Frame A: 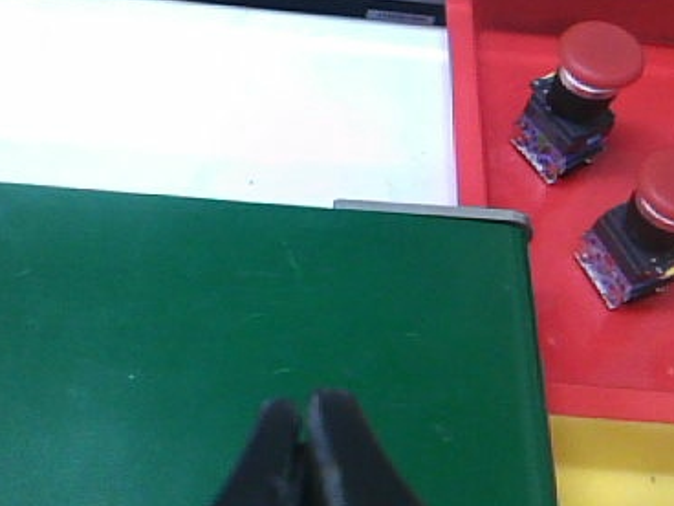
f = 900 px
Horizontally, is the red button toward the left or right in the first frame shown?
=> Right.
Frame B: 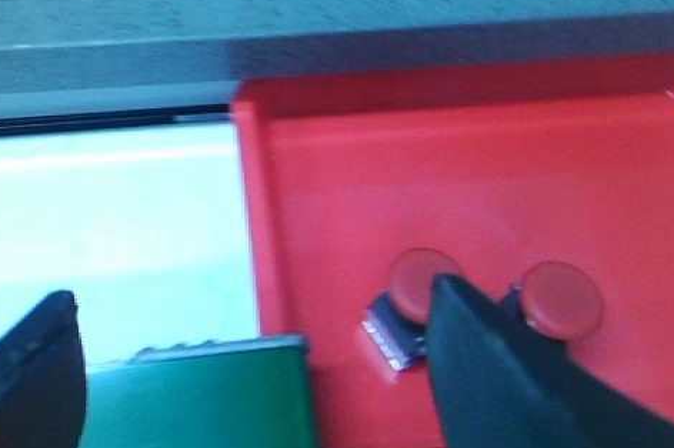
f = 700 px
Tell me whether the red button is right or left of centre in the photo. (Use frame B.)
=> Right.
